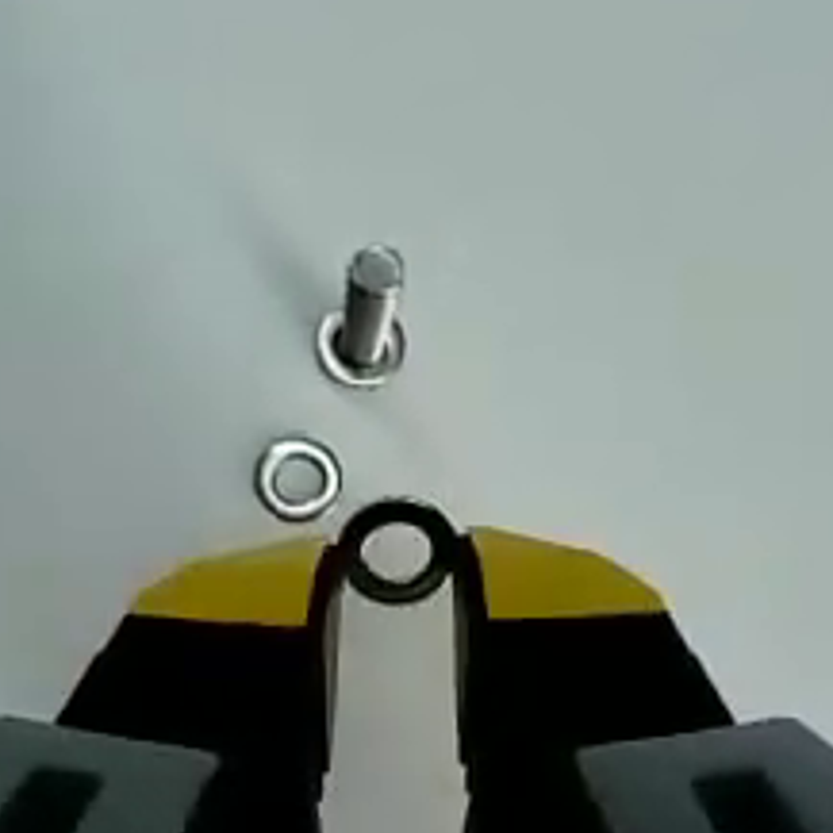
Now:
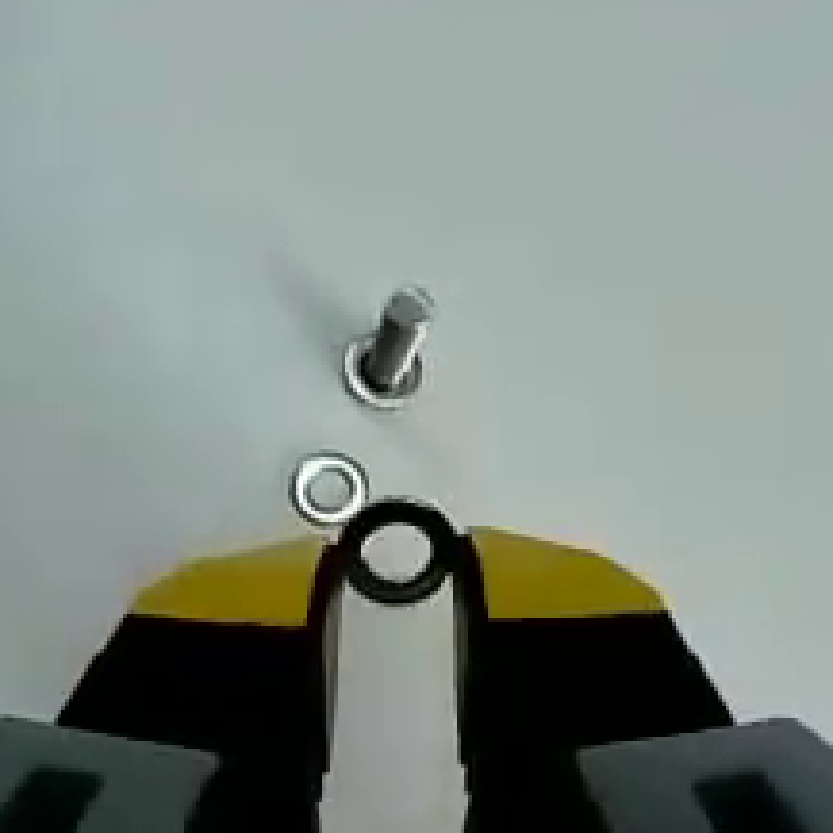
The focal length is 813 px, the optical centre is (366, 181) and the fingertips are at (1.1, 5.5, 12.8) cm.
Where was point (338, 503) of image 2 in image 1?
[309, 493]
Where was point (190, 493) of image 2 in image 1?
[174, 486]
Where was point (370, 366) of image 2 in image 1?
[345, 342]
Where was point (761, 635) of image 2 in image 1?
[766, 636]
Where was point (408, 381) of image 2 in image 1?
[389, 359]
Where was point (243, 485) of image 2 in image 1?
[207, 472]
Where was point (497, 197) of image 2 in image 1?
[495, 154]
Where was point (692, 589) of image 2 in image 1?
[691, 589]
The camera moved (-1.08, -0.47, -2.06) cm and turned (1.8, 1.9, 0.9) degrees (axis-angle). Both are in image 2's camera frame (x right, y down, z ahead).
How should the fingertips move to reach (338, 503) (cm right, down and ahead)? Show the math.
Same point in image 1: (309, 493)
Lens distortion: noticeable, but triangulation still works here
Corrected for the turn = (309, 493) rotated by (-1.8, -1.9, -0.9) degrees = (286, 525)
Shift in x = 286 - 338 = -52 px
Pixels from centre = 286 - 366 = -80 px
Depth = (focal length × move right - pixels from centre × move ahead) / shift = (813 × (-1.08) - (-80) × (-2.06)) / (-52) = (-878.04 - 164.8) / (-52) = -1042.84 / (-52) = 20.1 cm
Right of the camera ≈ -0.7 cm
Down from the camera ≈ 8.4 cm
From the fingertips = (right, down, depth) - fingertips = (-0.7, 8.4, 20.1) - (1.1, 5.5, 12.8) = (-1.8, 2.9, 7.3) cm
Between the fingers? no
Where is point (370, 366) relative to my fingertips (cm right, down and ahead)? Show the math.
Same point in image 1: (345, 342)
Lens distortion: small
Corrected for the turn = (345, 342) rotated by (-1.8, -1.9, -0.9) degrees = (321, 369)
Shift in x = 321 - 370 = -49 px
Pixels from centre = 321 - 366 = -45 px
Depth = (focal length × move right - pixels from centre × move ahead) / shift = (813 × (-1.08) - (-45) × (-2.06)) / (-49) = (-878.04 - 92.7) / (-49) = -970.74 / (-49) = 19.8 cm
Right of the camera = (x - centre x) × depth / focal length = (370 - 366) × 19.8 / 813 = 0.1 cm
Down from the camera = (y - centre y) × depth / focal length = (366 - 181) × 19.8 / 813 = 4.5 cm
From the fingertips = (right, down, depth) - fingertips = (0.1, 4.5, 19.8) - (1.1, 5.5, 12.8) = (-1.0, -1.0, 7.0) cm
Between the fingers? no
